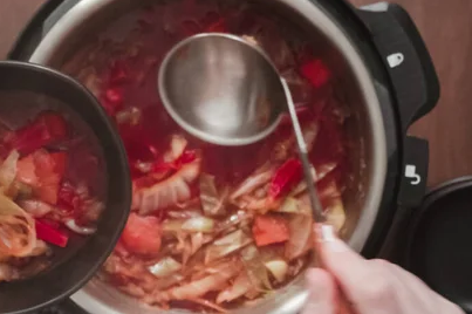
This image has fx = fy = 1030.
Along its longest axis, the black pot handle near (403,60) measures 75 millimetres.
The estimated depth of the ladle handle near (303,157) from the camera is 673 millimetres.
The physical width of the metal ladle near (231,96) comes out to 73 millimetres.
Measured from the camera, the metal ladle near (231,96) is 691 millimetres away.
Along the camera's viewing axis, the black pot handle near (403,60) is 642 millimetres out.
